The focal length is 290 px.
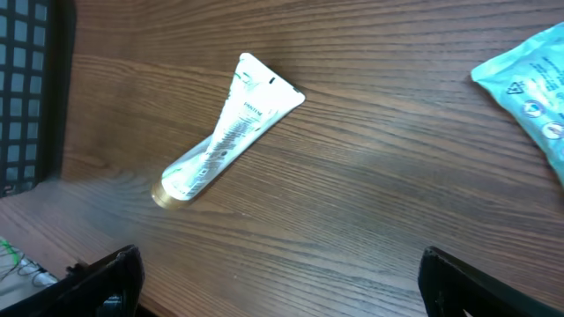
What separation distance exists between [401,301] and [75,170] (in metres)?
0.54

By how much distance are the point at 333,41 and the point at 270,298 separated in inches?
11.47

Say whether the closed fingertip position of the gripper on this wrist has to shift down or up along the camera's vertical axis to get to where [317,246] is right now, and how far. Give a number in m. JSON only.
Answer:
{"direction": "down", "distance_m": 0.059}

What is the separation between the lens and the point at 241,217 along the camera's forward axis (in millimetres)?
344

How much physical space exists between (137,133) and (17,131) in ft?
0.63

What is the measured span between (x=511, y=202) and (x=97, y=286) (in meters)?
0.28

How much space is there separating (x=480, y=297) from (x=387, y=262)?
0.22 metres

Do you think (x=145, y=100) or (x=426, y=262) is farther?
(x=145, y=100)

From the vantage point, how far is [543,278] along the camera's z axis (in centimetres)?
22.1

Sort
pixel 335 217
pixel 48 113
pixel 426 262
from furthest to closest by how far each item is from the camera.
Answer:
pixel 48 113, pixel 335 217, pixel 426 262

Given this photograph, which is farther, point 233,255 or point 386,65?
point 233,255

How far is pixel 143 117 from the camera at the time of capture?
0.41m

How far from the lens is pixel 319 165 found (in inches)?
11.63

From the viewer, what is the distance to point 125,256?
85 millimetres

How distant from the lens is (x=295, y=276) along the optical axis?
1.040ft

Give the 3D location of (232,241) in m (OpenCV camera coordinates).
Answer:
(-0.058, 0.104, 0.352)

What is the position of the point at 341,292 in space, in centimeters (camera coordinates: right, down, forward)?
(6.4, 14.1, 29.5)

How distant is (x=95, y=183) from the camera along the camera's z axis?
0.47 metres

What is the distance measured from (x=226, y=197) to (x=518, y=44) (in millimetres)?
314

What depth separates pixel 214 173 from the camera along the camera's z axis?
0.33m

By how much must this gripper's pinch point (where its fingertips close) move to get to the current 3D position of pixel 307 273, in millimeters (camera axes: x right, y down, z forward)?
(31, 91, 215)

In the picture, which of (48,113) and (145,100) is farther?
(48,113)

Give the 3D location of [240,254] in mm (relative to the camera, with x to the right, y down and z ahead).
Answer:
(-48, 119, 348)

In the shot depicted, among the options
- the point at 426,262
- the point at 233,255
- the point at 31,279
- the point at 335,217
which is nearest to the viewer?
the point at 426,262

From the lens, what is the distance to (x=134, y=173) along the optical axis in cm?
42.5

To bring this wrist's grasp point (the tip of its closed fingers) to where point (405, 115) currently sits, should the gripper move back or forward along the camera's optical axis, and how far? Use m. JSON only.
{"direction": "forward", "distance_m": 0.162}

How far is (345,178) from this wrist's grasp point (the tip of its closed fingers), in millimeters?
202
